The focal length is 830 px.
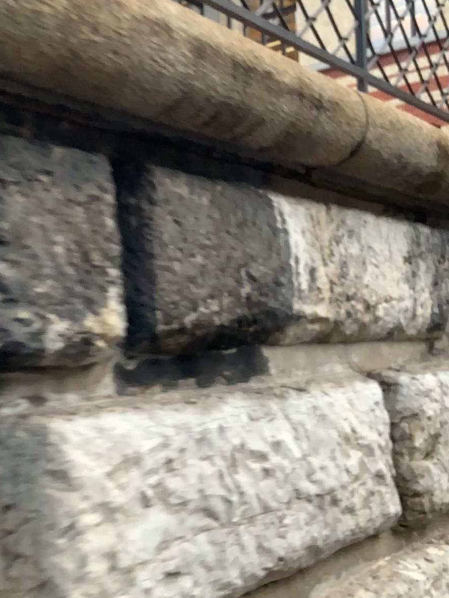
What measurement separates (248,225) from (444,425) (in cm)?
93

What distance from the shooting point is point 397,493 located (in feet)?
6.84

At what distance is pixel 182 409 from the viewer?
1402mm

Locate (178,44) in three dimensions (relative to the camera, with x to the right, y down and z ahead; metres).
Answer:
(-0.07, -0.39, 1.25)

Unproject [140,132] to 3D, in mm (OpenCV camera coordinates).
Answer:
(-152, -300, 1470)

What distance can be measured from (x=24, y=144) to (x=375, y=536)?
4.34ft

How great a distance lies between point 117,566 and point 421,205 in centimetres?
161

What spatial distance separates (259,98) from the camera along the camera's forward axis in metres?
1.48

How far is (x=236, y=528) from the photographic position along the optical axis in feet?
4.67

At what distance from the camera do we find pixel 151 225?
1.40m

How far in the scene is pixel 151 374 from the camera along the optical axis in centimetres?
144

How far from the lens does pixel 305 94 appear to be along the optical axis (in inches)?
63.1

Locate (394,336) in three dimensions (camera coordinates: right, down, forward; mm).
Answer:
(458, 100, 2271)

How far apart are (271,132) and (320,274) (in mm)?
403

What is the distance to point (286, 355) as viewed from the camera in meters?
1.83

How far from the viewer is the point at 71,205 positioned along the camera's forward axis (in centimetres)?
123

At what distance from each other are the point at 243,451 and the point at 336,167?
75cm

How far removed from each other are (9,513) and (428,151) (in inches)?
58.9
